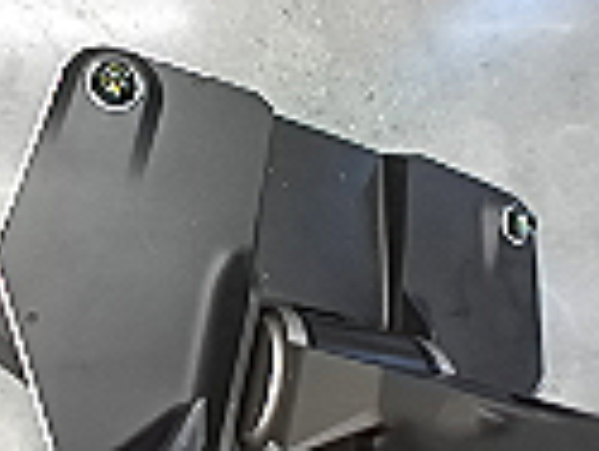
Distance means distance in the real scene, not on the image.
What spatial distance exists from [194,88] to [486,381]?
482mm

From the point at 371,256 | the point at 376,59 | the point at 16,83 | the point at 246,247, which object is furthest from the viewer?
the point at 376,59

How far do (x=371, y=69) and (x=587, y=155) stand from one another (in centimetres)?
64.8

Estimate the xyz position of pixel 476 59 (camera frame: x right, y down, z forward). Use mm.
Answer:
(422, -397, 1081)

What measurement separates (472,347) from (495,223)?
0.176m

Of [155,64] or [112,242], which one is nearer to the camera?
[112,242]

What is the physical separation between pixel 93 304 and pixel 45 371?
0.207 feet

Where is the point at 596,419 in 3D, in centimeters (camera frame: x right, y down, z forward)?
(13.3, 8.7, 20.7)

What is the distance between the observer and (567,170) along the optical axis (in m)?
1.149

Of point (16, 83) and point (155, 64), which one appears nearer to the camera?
point (155, 64)

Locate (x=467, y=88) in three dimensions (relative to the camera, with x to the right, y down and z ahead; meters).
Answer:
(0.387, -0.319, 1.049)

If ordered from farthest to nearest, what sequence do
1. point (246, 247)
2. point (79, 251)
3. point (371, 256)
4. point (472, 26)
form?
point (472, 26) > point (371, 256) > point (246, 247) > point (79, 251)

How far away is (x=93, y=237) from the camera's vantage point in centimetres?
37.8

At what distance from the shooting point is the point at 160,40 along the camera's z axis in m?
0.753

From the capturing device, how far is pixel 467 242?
0.587 metres

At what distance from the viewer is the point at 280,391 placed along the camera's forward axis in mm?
334

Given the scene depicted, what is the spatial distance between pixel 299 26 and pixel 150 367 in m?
0.740

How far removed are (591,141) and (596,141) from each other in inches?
0.68

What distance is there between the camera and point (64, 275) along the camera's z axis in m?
0.360

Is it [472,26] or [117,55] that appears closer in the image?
[117,55]

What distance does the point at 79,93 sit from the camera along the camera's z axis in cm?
39.6

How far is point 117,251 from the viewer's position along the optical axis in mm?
383

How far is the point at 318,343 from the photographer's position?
0.356 meters
